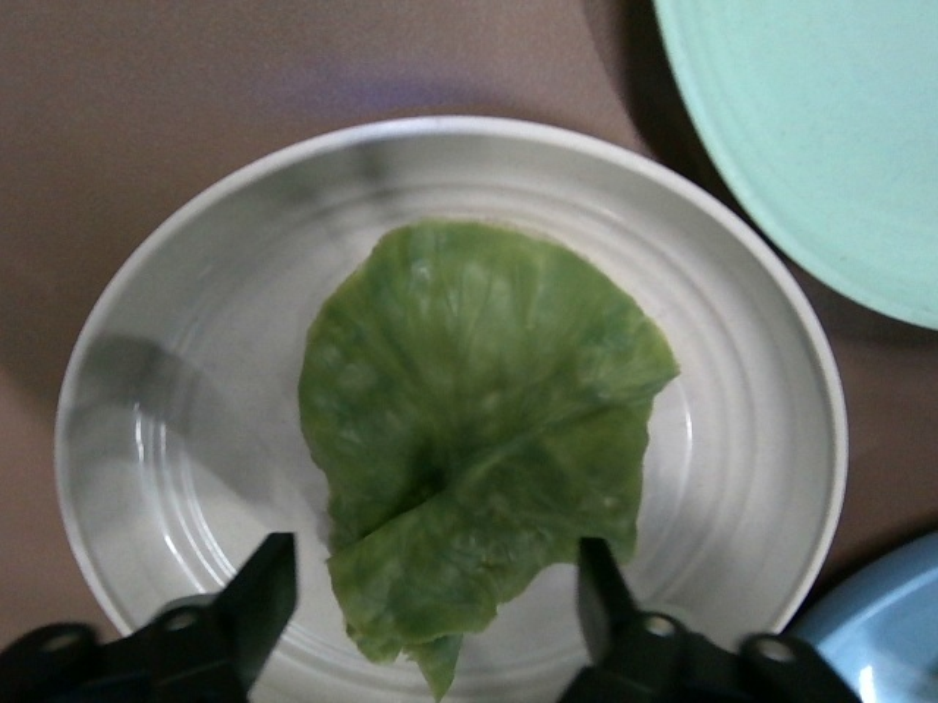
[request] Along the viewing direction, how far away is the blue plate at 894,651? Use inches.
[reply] 7.5 inches
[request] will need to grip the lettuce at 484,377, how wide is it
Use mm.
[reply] 86 millimeters
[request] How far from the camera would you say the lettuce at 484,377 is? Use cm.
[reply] 12.9 centimeters
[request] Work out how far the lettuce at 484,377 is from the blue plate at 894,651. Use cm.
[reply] 18.1 centimeters
